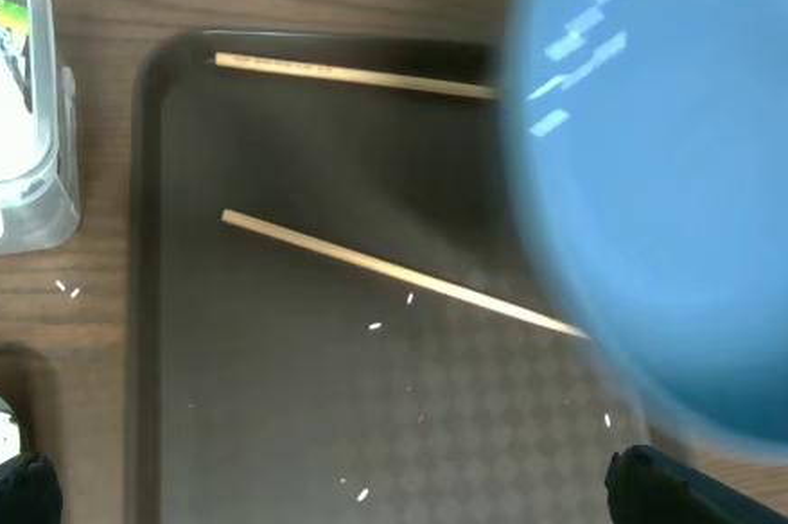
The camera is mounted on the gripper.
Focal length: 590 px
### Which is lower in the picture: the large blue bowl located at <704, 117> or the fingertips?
the fingertips

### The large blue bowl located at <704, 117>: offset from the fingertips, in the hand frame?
14.1 centimetres right, then 2.9 centimetres up, then 15.4 centimetres forward

